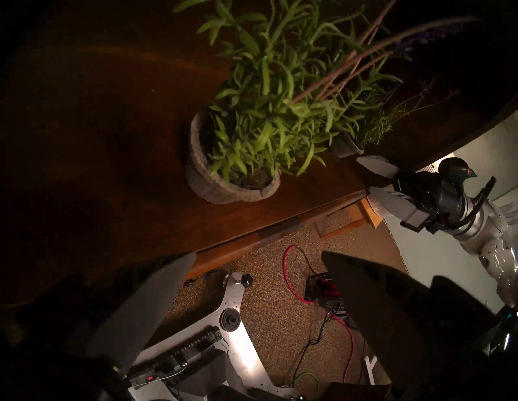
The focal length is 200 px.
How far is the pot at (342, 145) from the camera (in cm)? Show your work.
True size: about 5.4 cm
Opposite edges: (337, 156), (353, 141)
Apparent size = sqrt((353 - 337)^2 + (156 - 141)^2) = 22 px
Distance = focal length * true size / apparent size = 200 * 5.4 / 22 = 49.1 cm
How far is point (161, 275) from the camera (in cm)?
8.4
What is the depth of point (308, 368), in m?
1.03
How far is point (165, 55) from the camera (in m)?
0.25
